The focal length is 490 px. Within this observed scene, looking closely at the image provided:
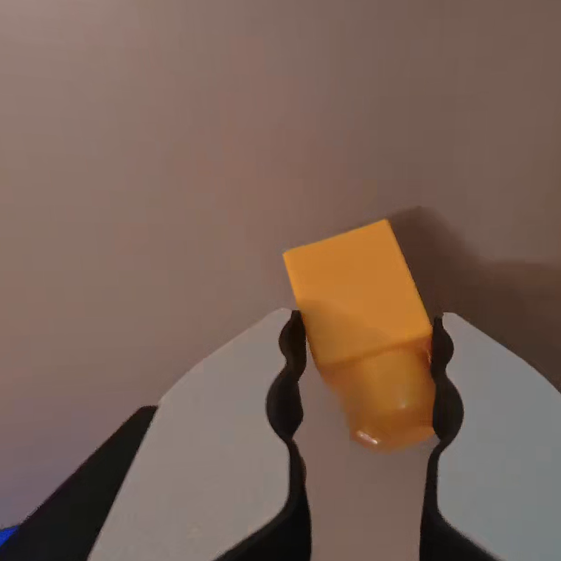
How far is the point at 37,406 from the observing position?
0.219 meters

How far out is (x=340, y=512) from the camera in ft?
0.776

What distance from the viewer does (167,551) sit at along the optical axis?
0.214ft

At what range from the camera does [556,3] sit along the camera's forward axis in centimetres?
13.3

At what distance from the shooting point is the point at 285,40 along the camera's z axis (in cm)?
14.7

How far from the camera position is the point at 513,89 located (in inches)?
5.65

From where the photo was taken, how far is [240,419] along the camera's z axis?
88mm
